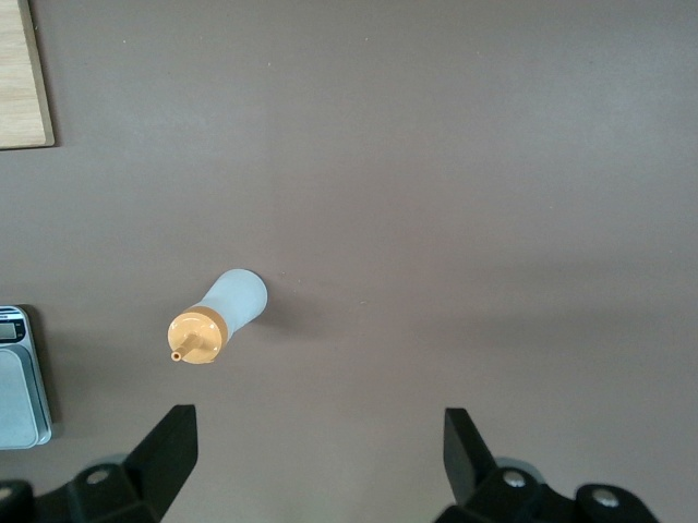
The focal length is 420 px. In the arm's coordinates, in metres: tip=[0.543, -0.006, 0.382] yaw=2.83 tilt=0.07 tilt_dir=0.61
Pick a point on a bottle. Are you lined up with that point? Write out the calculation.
Bottle: at (218, 316)
Where the gripper would land: (353, 258)
Offset right in the image ≈ -0.127 m
Offset up in the image ≈ -0.035 m
Image right, in the arm's axes = (cos(yaw), sin(yaw)) = (cos(2.83), sin(2.83)) = (-0.952, 0.307)
Image up, in the arm's axes = (-sin(yaw), cos(yaw)) = (-0.307, -0.952)
Move = offset right · image right + offset up · image up = -0.127 · (-0.952, 0.307) + (-0.035) · (-0.307, -0.952) = (0.132, -0.006) m
New position = tip + move = (0.543, -0.006) + (0.132, -0.006) = (0.675, -0.012) m
Length of the move = √(0.132² + (-0.006)²) = 0.132 m
Lined up (within 0.02 m)? 0.132 ≥ 0.02, so no
